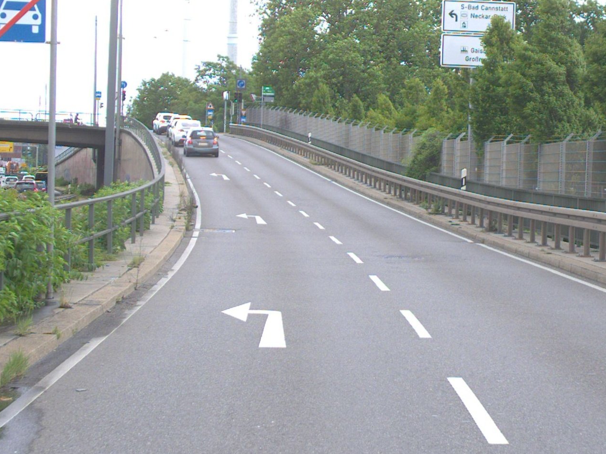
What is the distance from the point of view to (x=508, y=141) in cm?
4516

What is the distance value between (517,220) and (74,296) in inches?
801

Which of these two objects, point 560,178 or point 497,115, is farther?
point 497,115

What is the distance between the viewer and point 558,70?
122ft

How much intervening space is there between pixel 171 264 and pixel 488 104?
71.1 feet

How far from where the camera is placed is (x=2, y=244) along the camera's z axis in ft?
47.5

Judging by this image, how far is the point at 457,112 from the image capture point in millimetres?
61551

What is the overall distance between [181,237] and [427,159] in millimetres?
23625

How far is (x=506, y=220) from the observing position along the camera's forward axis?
3848 cm

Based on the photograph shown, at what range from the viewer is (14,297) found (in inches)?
553

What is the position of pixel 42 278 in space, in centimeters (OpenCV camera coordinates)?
(-260, 51, 1647)

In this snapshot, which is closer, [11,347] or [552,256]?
[11,347]

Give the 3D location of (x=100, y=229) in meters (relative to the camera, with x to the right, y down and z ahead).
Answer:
(-2.85, 0.04, 23.17)

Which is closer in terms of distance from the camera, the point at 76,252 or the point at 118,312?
the point at 118,312

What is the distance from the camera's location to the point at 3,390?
11377 millimetres

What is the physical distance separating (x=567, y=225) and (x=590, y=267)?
28.3 ft

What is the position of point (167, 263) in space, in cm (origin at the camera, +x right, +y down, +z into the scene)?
(-210, 55, 2547)

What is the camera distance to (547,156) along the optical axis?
38.3m

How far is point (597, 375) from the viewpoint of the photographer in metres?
13.1

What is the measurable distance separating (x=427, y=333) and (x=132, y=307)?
419cm

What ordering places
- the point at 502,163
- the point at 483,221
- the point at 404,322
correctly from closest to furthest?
the point at 404,322 < the point at 483,221 < the point at 502,163

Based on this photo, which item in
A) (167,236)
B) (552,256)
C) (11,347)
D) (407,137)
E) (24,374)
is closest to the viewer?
(24,374)

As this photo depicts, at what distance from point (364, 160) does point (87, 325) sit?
54431 millimetres
